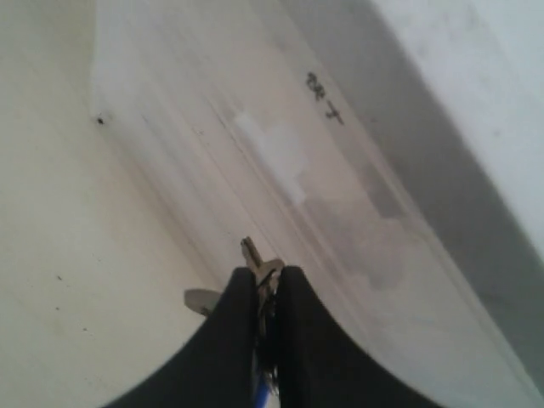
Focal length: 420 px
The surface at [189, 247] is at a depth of 10.7 in.
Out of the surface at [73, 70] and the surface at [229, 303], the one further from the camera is the surface at [73, 70].
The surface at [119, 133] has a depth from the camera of 10.4 in.
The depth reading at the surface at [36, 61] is 10.4 in.
